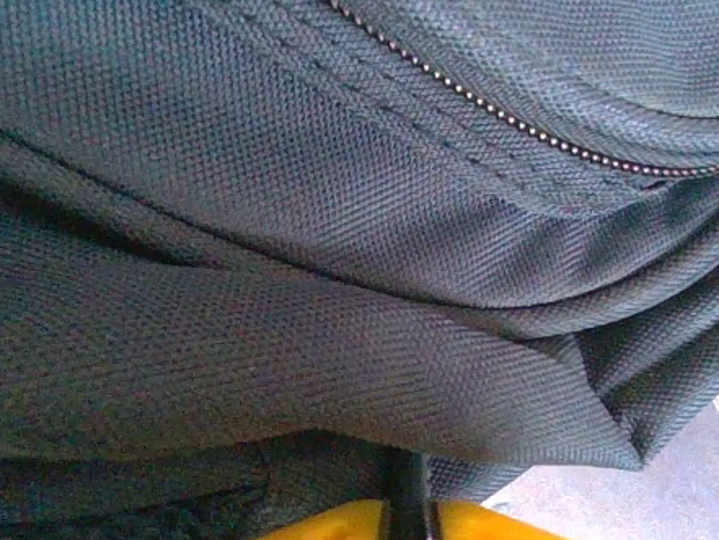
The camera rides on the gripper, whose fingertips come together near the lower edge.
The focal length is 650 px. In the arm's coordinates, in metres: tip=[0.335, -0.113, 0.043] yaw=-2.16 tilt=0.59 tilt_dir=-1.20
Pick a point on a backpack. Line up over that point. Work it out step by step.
Backpack: pixel (269, 194)
Where the gripper would land: (409, 532)
Gap right in the picture ≈ -0.022 m
Gap up in the picture ≈ 0.047 m
Picture right, in the arm's axes = (cos(yaw), sin(yaw)) = (cos(-2.16), sin(-2.16)) = (-0.556, -0.831)
Picture up, in the arm's axes = (-sin(yaw), cos(yaw)) = (0.831, -0.556)
Move = gap right × picture right + gap up × picture up = -0.022 × (-0.556, -0.831) + 0.047 × (0.831, -0.556) = (0.051, -0.008) m
Goal = tip + move = (0.335, -0.113) + (0.051, -0.008) = (0.386, -0.121) m
Length of the move = √(0.051² + (-0.008)²) = 0.052 m
Lined up already (within 0.02 m)? 0.052 ≥ 0.02, so no
